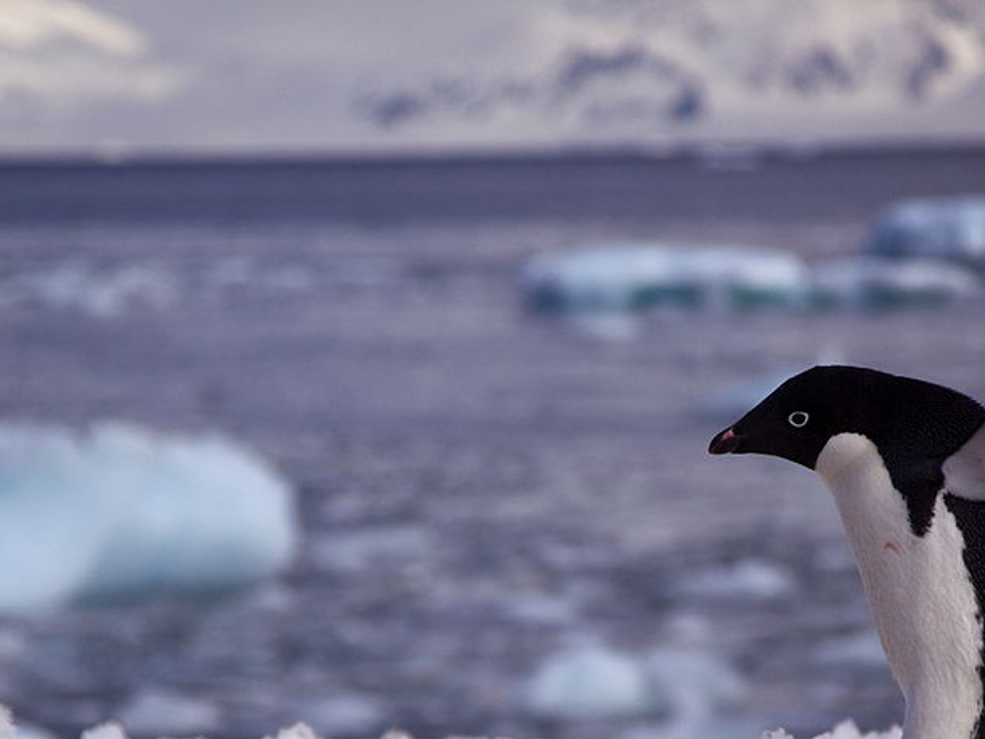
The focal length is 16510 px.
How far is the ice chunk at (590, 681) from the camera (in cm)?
2505.9
